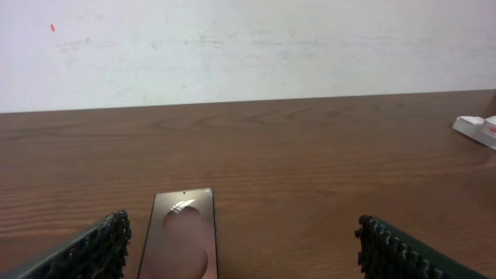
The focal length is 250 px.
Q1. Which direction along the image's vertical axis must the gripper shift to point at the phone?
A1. down

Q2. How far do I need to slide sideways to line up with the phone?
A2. left: 7.4 centimetres

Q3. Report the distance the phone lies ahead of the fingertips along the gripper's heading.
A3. 11.6 centimetres

